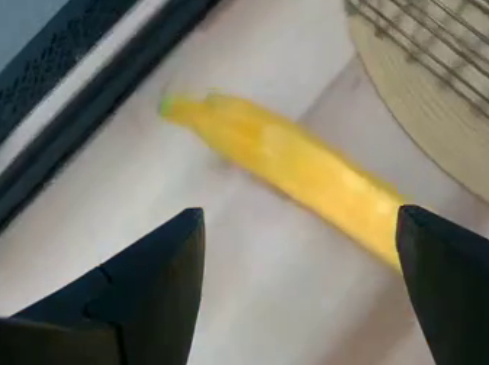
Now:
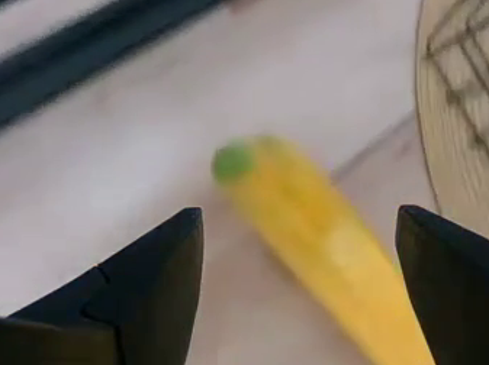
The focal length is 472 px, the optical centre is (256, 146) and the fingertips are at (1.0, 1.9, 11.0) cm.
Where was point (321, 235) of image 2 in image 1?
[258, 143]
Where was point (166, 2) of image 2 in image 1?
[151, 39]
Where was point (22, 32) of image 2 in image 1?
[71, 90]
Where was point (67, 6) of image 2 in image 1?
[95, 63]
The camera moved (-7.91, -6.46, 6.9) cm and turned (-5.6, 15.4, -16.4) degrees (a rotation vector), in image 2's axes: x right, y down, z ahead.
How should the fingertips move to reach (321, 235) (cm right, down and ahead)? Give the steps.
Match in image 1: (258, 143)
Lens distortion: small
Without the rotation = (258, 143) rotated by (5.6, -15.4, 16.4) degrees = (137, 78)
Disparity in x = 137 - 321 = -184 px
Pixels from centre = 137 - 256 = -119 px
Depth = (focal length * move right - pixels from centre * move ahead) / disparity = (472 * (-7.91) - (-119) * 6.9) / (-184) = (-3733.52 - (-821.1)) / (-184) = -2912.42 / (-184) = 15.8 cm
Right of the camera = (x - centre x) * depth / focal length = (321 - 256) * 15.8 / 472 = 2.2 cm
Down from the camera = (y - centre y) * depth / focal length = (235 - 146) * 15.8 / 472 = 3.0 cm
Offset = (right, down, depth) - fingertips = (2.2, 3.0, 15.8) - (1.0, 1.9, 11.0) = (1.2, 1.1, 4.8) cm
Between the fingers? no
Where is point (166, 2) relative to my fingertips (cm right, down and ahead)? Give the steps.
Match in image 1: (151, 39)
Lens distortion: small
Without the rotation = (151, 39) rotated by (5.6, -15.4, 16.4) degrees = (50, -72)
Disparity in x = 50 - 166 = -116 px
Pixels from centre = 50 - 256 = -206 px
Depth = (focal length * move right - pixels from centre * move ahead) / disparity = (472 * (-7.91) - (-206) * 6.9) / (-116) = (-3733.52 - (-1421.4)) / (-116) = -2312.12 / (-116) = 19.9 cm
Right of the camera = (x - centre x) * depth / focal length = (166 - 256) * 19.9 / 472 = -3.8 cm
Down from the camera = (y - centre y) * depth / focal length = (2 - 146) * 19.9 / 472 = -6.1 cm
Offset = (right, down, depth) - fingertips = (-3.8, -6.1, 19.9) - (1.0, 1.9, 11.0) = (-4.8, -8.0, 8.9) cm
Between the fingers? no
